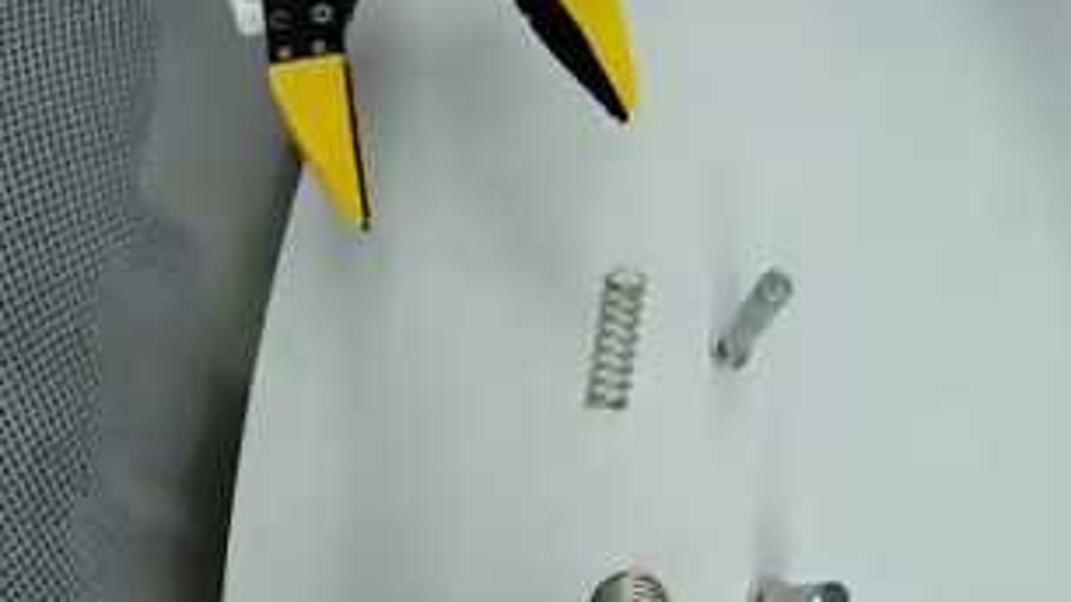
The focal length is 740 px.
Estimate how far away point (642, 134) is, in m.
0.32
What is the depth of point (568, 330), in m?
0.28
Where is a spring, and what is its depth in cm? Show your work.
Position in the image: (621, 313)
Endpoints: (607, 406), (627, 268)
Size in the image = √((627 - 607)² + (406 - 268)²) = 139 px
Actual size ≈ 5.5 cm
Depth = focal length · actual size / size in the image = 740 · 5.5 / 139 = 29.3 cm
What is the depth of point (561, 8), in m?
0.20
